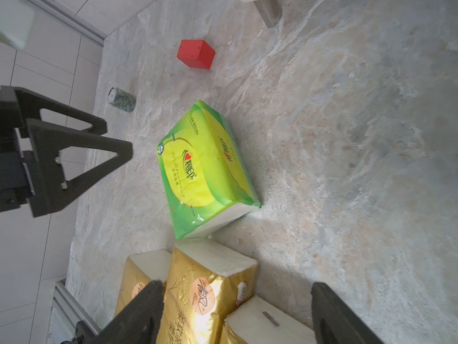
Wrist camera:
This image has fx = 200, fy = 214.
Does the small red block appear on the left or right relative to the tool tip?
left
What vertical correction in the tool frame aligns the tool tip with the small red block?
10.8 centimetres up
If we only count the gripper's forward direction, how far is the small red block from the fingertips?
around 30.7 centimetres
